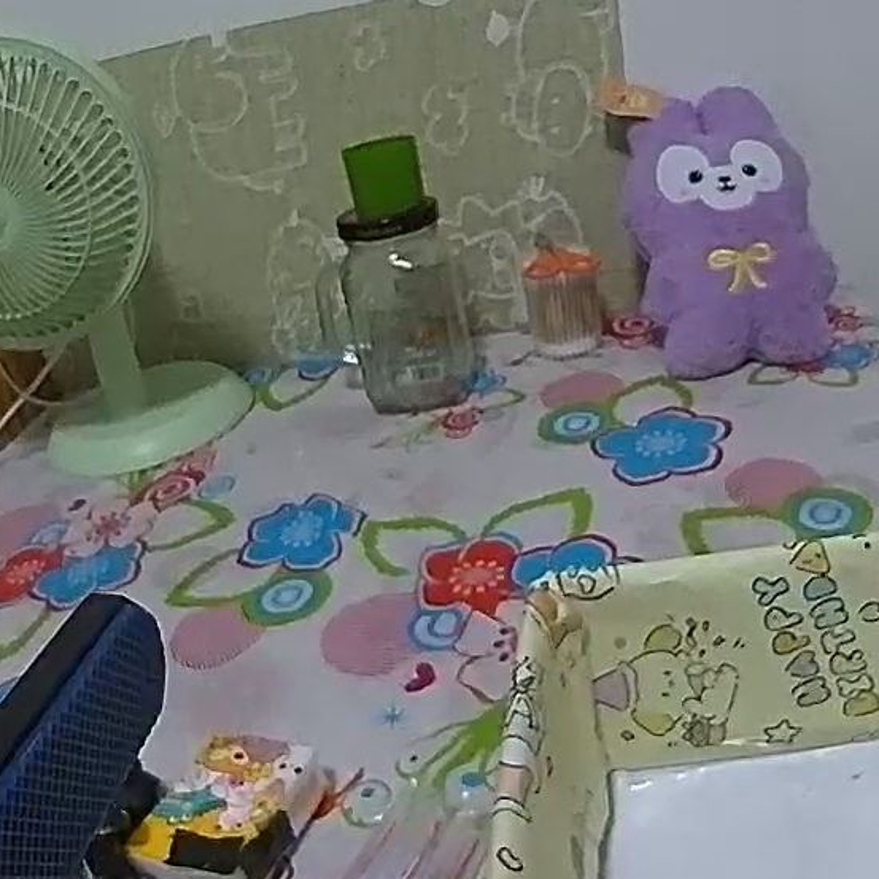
**how far apart the purple plush rabbit at (x=736, y=274) and the yellow cartoon-print storage box at (x=843, y=639)
(Unit: centimetres) Tell me briefly.**
Estimated: 37.8 cm.

**will need to grip the purple plush rabbit, how wide is it
(Unit: centimetres) Tell me briefly.**
Looks like 12.0 cm.

**Tell me the distance from the viewpoint to the purple plush rabbit. (Unit: centimetres) Tell me briefly.**
65.3 cm.

